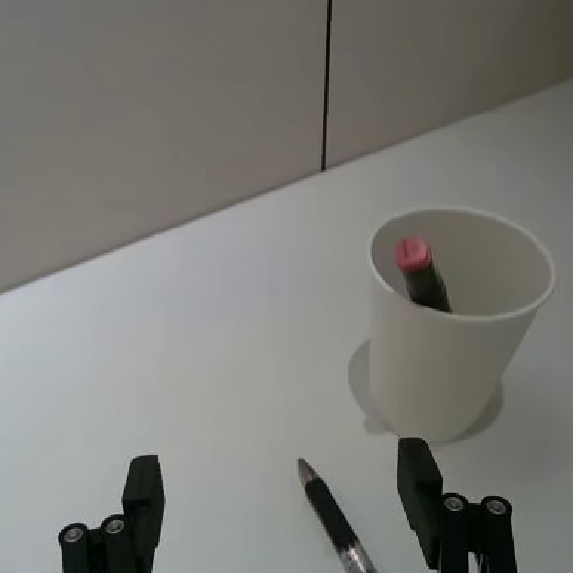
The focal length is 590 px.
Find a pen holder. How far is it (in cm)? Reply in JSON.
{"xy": [439, 363], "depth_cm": 26.8}
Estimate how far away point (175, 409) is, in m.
0.345
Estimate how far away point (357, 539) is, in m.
0.271
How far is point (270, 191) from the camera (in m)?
0.539
